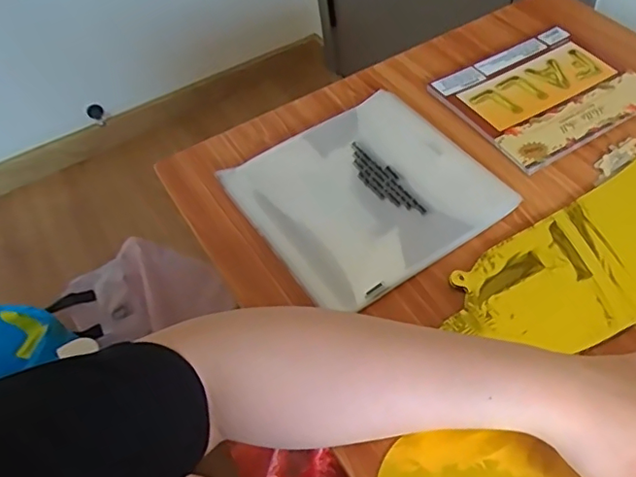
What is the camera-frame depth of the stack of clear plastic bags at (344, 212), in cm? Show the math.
Edges: (217, 174), (518, 204)
Actual size across the view ~ 27.8 cm
Size in the image = sqrt((518 - 217)**2 + (204 - 174)**2) = 302 px
Focal length ~ 560 px
Depth = focal length * actual size / size in the image = 560 * 27.8 / 302 = 51.5 cm
